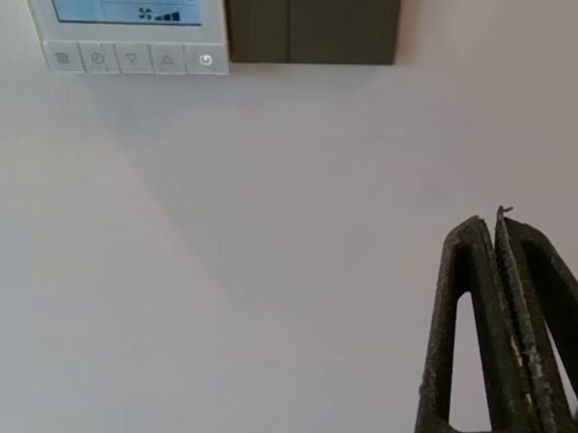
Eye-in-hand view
**the spot at pixel x=487, y=202 or the spot at pixel x=232, y=350 nearer to camera**
spot at pixel x=487, y=202

**Camera distance of the spot at pixel x=468, y=40? I need it in mm. No need to be exact. Digits only.**
335

**how far is the spot at pixel x=232, y=350 from the spot at pixel x=159, y=297 in real life
I need it in mm. No need to be exact. Digits only.**
74

**Range to the spot at pixel x=537, y=421? I need it in mm. No need to be exact. Digits only.**
79

**How far is the spot at pixel x=301, y=16 located from the spot at pixel x=159, y=271? I need it in mm. No need to be exact. Digits only.**
199

**Need the closer of the spot at pixel x=301, y=16 and the spot at pixel x=159, y=297 to the camera.**
spot at pixel x=301, y=16

**What's the straight distance from the spot at pixel x=468, y=40 over to the spot at pixel x=537, y=421? I need it in mm. No need to be exact. Digits only.**
291

